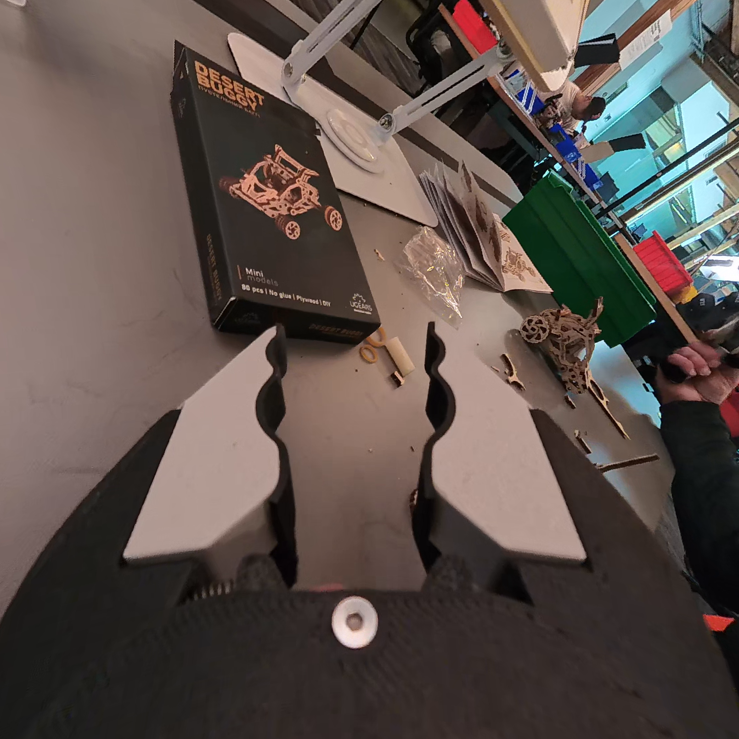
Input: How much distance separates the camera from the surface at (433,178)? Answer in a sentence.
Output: The distance between the lens and the surface at (433,178) is 471 millimeters.
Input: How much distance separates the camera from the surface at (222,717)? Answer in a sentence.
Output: The distance between the lens and the surface at (222,717) is 41 millimeters.
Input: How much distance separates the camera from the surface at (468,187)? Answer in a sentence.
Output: The distance between the lens and the surface at (468,187) is 468 millimeters.
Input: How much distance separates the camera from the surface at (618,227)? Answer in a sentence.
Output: The distance between the lens and the surface at (618,227) is 4497 millimeters.
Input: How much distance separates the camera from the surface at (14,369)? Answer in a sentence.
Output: The distance between the lens and the surface at (14,369) is 113 millimeters.
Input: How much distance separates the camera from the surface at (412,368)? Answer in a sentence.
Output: The distance between the lens and the surface at (412,368) is 244 millimeters.
